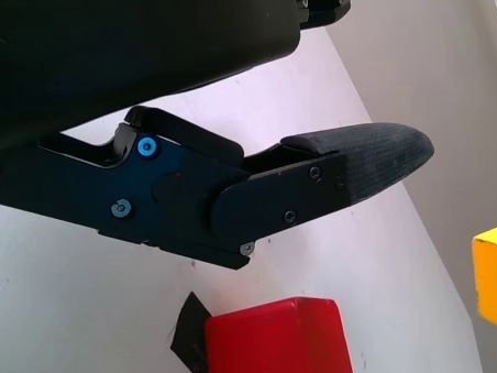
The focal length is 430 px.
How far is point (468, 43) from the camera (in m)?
0.633
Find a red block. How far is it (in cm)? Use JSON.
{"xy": [277, 355], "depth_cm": 16.8}
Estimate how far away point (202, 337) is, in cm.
19.0
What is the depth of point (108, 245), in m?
0.168
